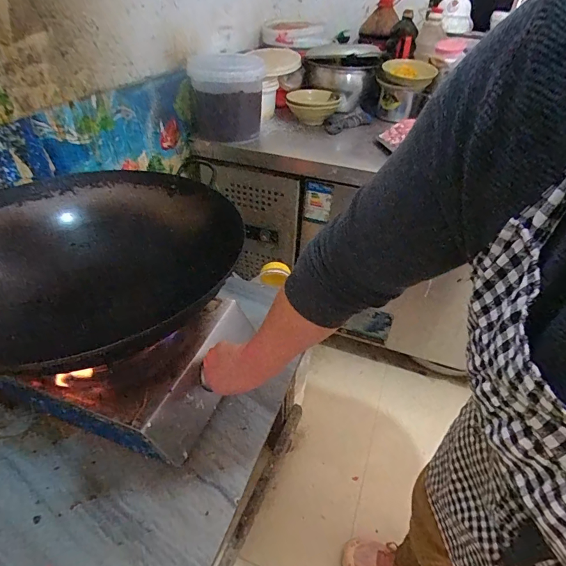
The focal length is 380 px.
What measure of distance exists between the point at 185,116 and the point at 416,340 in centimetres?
99.5

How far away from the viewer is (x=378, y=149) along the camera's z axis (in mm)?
1069

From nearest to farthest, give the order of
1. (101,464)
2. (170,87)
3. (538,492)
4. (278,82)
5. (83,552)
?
(538,492), (83,552), (101,464), (170,87), (278,82)

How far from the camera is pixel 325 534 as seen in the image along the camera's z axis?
1.03 meters

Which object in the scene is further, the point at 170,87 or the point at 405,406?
the point at 405,406

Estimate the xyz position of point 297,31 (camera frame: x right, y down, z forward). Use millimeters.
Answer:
(51, -911, 1377)

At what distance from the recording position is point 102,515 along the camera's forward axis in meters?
0.54

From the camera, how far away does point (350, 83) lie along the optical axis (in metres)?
1.28

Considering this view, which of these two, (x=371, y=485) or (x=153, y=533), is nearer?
(x=153, y=533)

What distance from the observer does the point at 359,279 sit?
1.184ft

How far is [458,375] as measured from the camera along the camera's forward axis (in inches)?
51.94

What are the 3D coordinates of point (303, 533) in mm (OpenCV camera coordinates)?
(56, 682, 1028)

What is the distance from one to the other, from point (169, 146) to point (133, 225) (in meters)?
0.47

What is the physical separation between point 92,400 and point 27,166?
48.8 centimetres

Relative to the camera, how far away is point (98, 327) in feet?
2.35

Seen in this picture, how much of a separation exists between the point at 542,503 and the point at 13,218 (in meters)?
0.83

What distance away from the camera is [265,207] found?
1172 millimetres

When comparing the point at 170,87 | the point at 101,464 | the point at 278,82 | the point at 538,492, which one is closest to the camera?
the point at 538,492

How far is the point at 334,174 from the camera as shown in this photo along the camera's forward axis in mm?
1024

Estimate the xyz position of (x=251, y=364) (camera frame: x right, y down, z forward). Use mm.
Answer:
(-43, 113, 523)

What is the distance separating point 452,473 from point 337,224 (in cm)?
43.1

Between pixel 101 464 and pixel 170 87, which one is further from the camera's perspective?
pixel 170 87

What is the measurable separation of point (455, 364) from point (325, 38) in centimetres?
126.0
